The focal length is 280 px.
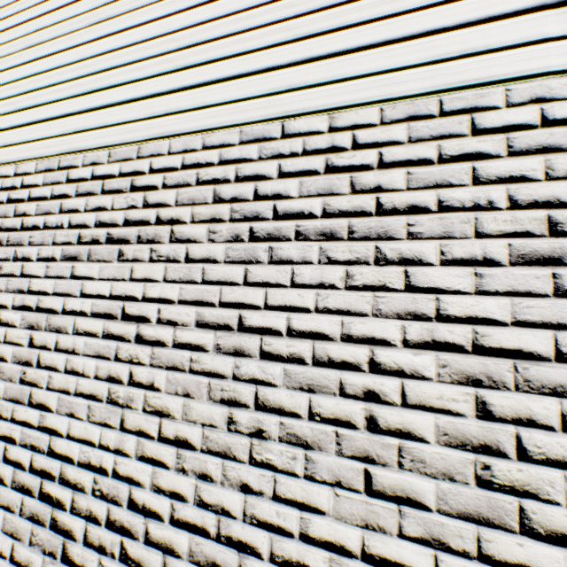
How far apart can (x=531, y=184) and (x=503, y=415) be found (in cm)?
91

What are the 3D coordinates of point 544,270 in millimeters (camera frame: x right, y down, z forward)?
(990, -49, 1076)

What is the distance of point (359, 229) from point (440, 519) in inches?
46.4

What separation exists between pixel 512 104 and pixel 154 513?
2.50 m

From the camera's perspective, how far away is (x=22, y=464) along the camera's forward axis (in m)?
1.71

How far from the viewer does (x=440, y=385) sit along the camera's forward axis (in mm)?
1113

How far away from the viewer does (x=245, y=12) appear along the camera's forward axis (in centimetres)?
182

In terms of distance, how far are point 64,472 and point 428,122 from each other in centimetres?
266

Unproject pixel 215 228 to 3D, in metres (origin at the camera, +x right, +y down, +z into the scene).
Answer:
(-0.38, -0.31, 1.58)

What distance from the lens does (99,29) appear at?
229 cm

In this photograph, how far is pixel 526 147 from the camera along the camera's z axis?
117 cm

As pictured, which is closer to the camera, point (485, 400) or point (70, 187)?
point (485, 400)

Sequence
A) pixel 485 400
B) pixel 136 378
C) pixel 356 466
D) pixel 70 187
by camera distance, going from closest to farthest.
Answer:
pixel 485 400
pixel 356 466
pixel 136 378
pixel 70 187

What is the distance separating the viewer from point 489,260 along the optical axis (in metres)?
1.14

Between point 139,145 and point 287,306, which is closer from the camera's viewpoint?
point 287,306

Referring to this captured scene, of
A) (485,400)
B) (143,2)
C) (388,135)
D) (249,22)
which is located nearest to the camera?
(485,400)

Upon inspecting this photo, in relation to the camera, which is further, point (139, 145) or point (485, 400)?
point (139, 145)

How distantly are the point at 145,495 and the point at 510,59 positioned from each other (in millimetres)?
2670

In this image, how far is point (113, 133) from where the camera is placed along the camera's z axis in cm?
201

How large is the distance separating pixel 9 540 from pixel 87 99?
9.68 feet

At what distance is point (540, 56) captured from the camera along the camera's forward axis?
1.22m

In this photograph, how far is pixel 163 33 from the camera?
80.1 inches

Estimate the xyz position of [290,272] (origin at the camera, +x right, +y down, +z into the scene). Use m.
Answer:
(0.03, -0.05, 1.40)
